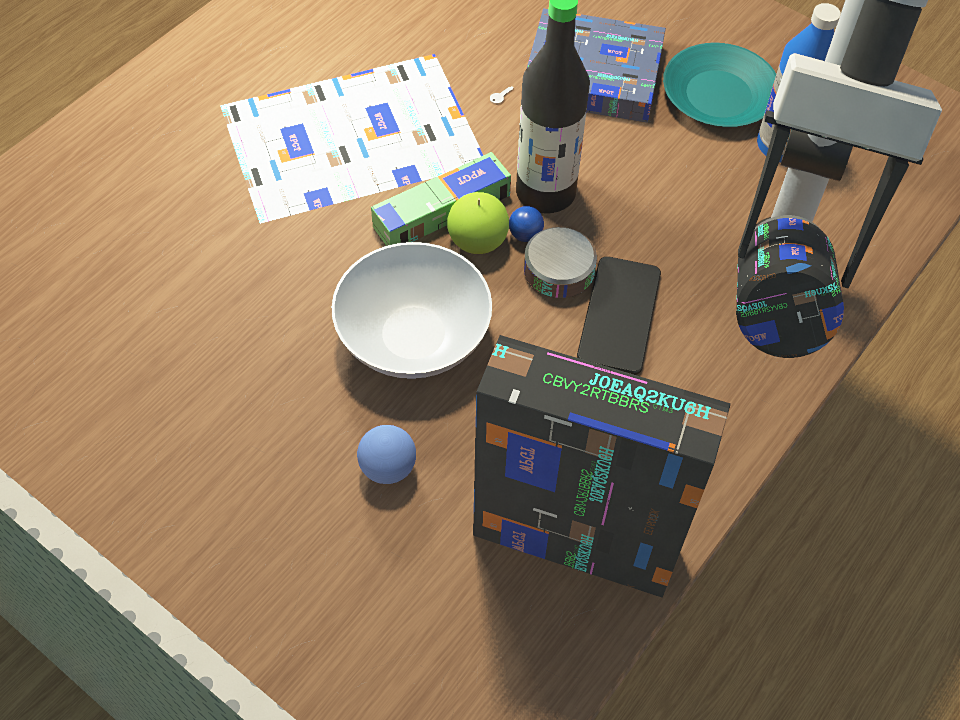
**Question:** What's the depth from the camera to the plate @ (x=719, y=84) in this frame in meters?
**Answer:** 1.59 m

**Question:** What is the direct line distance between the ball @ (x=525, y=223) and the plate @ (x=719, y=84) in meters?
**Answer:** 0.38 m

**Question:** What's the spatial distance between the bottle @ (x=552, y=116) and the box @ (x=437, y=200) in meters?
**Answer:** 0.18 m

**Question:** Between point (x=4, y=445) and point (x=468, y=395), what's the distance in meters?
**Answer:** 0.51 m

